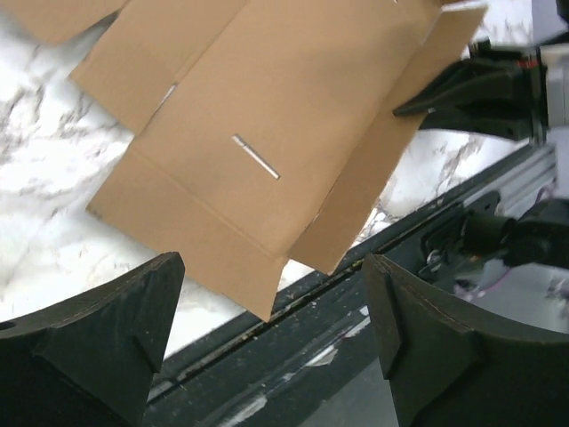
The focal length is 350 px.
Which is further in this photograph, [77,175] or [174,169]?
[174,169]

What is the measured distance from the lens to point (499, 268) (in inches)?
23.25

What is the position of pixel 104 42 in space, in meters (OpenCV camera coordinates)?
(-0.126, -0.121, 0.236)

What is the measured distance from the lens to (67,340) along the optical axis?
0.074 m

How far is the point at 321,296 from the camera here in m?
0.384

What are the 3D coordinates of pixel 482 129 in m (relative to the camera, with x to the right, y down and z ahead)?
(0.179, -0.081, 0.318)

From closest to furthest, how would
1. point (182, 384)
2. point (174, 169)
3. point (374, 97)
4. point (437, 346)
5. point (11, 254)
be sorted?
point (437, 346) < point (11, 254) < point (174, 169) < point (182, 384) < point (374, 97)

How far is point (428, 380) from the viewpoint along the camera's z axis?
85 millimetres

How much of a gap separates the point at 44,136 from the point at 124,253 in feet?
0.320

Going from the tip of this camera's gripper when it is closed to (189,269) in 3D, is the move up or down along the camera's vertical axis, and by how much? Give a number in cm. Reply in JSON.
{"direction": "down", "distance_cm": 2.3}

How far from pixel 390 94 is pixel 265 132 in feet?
0.558

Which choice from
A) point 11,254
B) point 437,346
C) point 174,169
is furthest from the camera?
point 174,169

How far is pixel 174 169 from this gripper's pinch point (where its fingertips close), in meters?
0.169

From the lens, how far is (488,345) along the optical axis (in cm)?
6.0

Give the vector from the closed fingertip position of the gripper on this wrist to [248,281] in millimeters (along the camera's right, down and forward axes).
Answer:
(-29, 39, 167)

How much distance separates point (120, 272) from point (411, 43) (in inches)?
15.77

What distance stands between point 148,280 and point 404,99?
34.7cm

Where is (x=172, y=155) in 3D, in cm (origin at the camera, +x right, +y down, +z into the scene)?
(-9.2, -5.1, 28.0)

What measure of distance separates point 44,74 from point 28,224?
101 mm

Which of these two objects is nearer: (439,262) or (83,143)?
(83,143)

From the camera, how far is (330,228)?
336 millimetres

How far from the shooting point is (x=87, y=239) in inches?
9.95

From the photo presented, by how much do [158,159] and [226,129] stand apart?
0.063 metres

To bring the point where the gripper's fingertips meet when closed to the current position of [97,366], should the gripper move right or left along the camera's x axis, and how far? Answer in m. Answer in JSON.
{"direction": "left", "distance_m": 0.040}

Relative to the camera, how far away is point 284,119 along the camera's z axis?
33.1cm

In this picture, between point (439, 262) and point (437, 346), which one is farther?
point (439, 262)

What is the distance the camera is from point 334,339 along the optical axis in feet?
1.309
